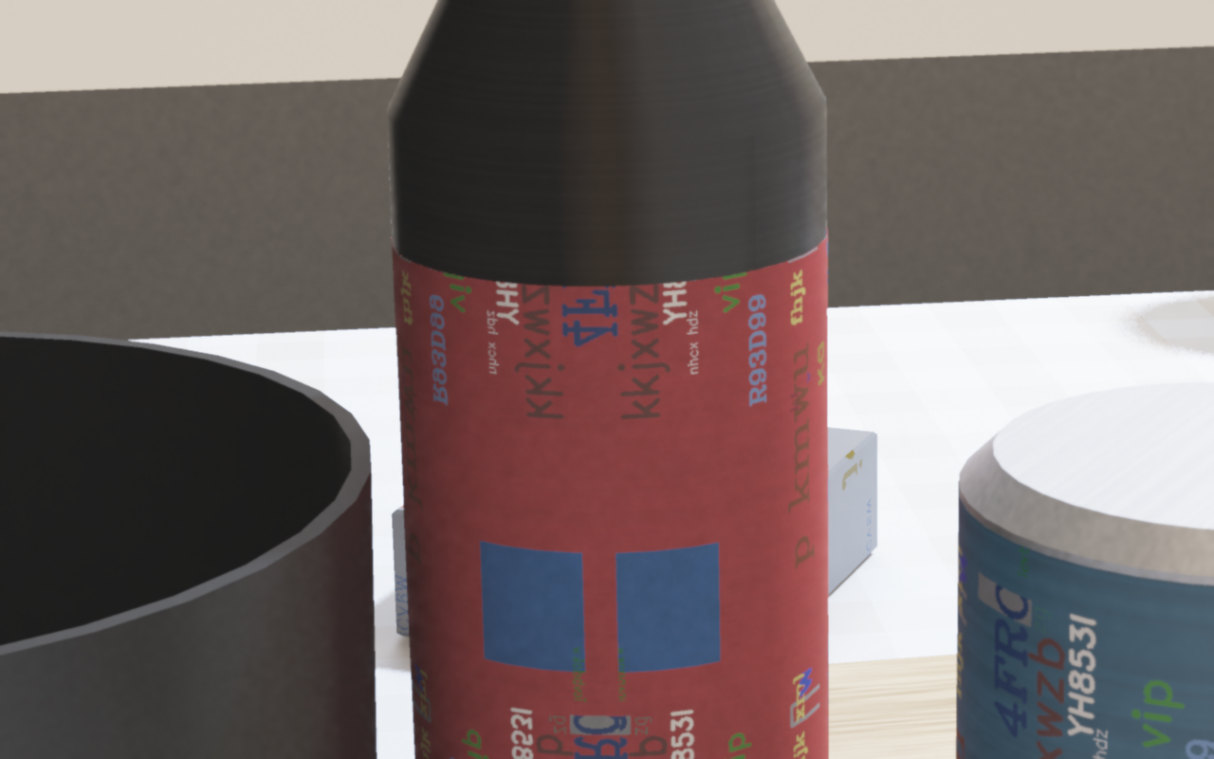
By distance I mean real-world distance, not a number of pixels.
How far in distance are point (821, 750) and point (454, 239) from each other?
104mm

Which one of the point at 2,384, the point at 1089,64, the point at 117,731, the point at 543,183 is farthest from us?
the point at 1089,64

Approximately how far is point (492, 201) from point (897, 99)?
430.9cm

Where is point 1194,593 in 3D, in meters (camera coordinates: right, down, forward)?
(0.063, 0.023, 0.325)

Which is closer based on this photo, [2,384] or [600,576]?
[600,576]

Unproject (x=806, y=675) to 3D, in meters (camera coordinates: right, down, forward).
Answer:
(0.031, 0.046, 0.471)

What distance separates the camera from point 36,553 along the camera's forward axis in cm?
53.2

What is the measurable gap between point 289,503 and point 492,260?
75mm

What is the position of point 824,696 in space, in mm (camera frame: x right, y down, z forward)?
(35, 50, 481)

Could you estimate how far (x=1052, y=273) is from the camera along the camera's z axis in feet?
11.890

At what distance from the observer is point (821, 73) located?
4.928 meters

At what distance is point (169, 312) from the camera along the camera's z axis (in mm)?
3544

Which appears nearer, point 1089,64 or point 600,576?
point 600,576

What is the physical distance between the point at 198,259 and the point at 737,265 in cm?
339.6

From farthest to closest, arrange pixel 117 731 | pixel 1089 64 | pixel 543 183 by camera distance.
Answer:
pixel 1089 64 > pixel 543 183 > pixel 117 731

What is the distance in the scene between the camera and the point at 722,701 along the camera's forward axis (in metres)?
0.459

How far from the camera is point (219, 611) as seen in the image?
39.9cm

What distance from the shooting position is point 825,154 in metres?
0.460

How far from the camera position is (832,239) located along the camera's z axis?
381.8cm

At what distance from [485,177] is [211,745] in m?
0.092

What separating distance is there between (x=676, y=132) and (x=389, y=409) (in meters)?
0.385

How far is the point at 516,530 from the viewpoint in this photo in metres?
0.451
